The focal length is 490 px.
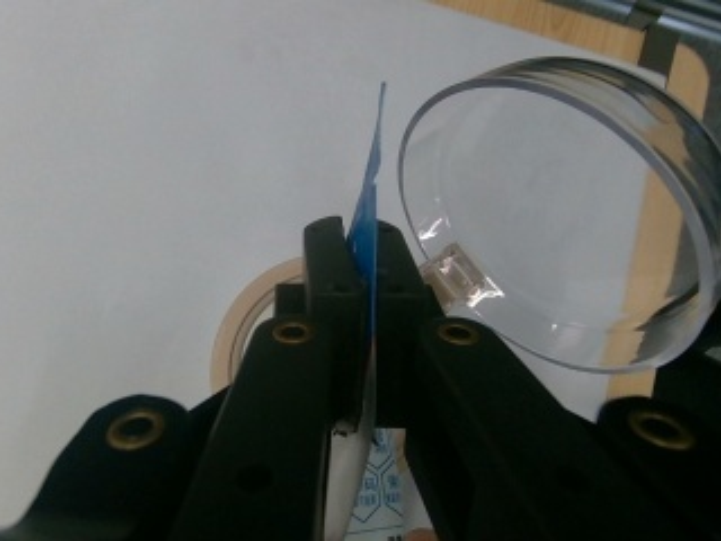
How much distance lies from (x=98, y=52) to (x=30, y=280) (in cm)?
13.7

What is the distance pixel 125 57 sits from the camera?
0.272 meters

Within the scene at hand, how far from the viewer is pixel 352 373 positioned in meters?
0.088

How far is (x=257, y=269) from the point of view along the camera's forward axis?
0.259m

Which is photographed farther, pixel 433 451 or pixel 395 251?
pixel 395 251

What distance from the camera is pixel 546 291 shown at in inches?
5.90

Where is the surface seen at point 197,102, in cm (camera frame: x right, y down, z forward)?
(-9.4, -9.6, 27.2)

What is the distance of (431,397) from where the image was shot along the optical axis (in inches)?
2.92

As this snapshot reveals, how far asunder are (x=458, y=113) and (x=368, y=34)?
0.205 metres

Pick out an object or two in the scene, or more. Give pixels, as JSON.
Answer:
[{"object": "thin beige ring", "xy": [239, 323]}, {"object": "clear round dish", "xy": [568, 215]}]

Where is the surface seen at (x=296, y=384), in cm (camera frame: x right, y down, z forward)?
(-0.9, 1.6, 6.7)

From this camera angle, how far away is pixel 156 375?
242 millimetres

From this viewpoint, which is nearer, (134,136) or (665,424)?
(665,424)

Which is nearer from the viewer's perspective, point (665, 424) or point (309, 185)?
point (665, 424)

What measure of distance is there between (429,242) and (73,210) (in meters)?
0.202

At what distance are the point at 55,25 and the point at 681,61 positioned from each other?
395mm

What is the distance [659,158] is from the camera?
8.7 centimetres

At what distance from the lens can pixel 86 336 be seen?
24.0 centimetres
